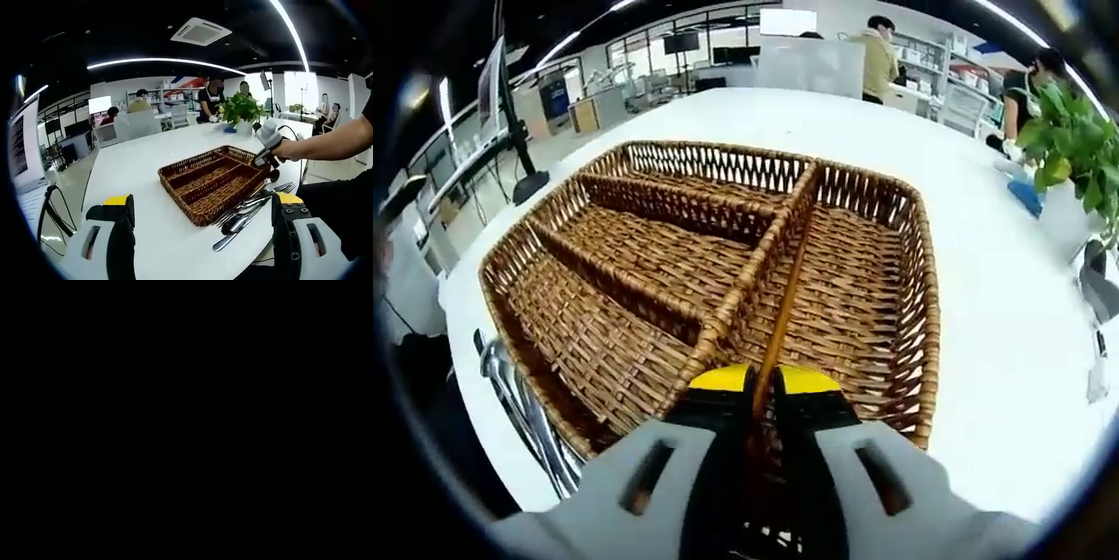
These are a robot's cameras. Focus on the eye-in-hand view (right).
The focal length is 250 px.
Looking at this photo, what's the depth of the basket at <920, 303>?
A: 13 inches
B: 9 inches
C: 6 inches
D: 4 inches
D: 4 inches

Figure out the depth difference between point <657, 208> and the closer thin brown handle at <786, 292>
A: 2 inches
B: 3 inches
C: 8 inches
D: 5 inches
A: 2 inches

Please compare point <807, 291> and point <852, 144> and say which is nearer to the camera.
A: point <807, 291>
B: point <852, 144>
A: point <807, 291>

